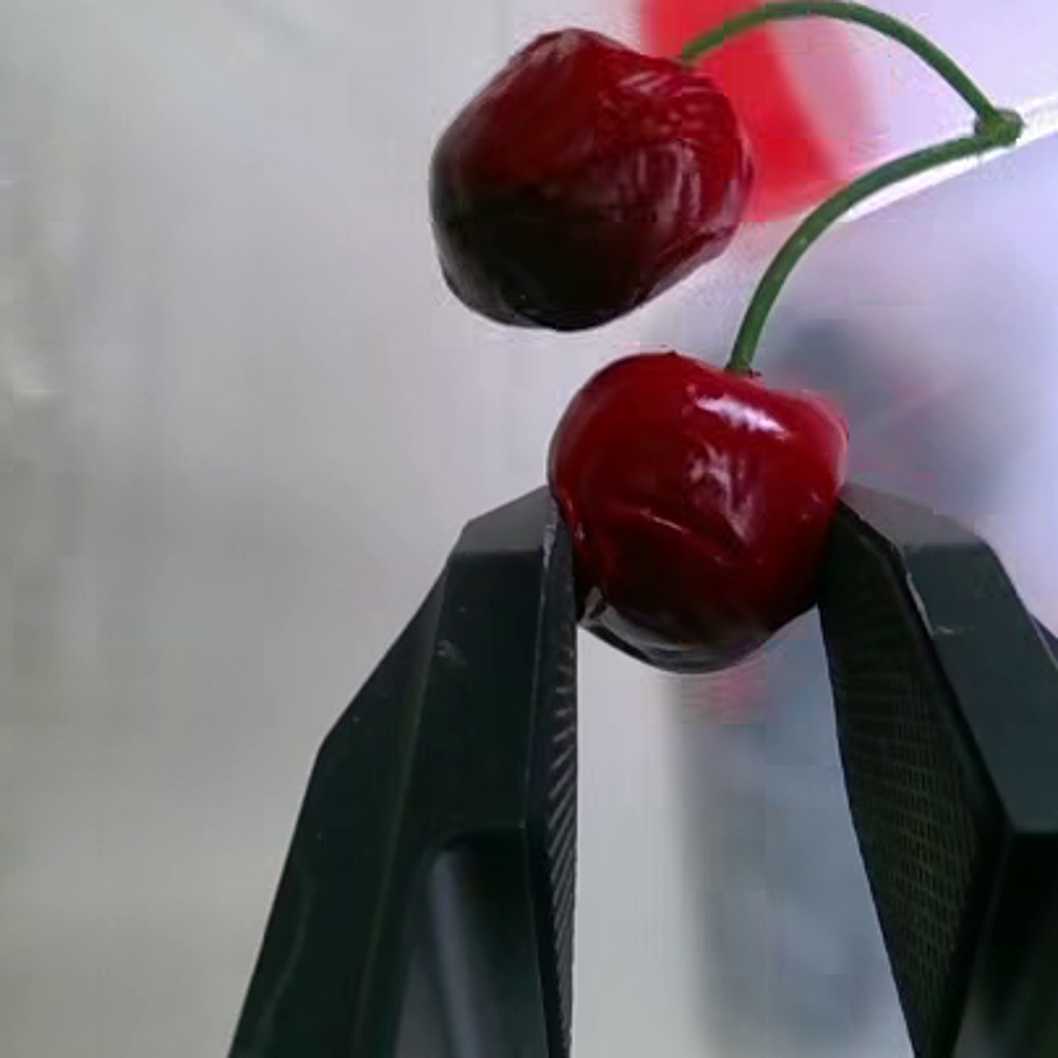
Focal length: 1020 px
the red cherry located at (589, 181) measured width:
3 cm.
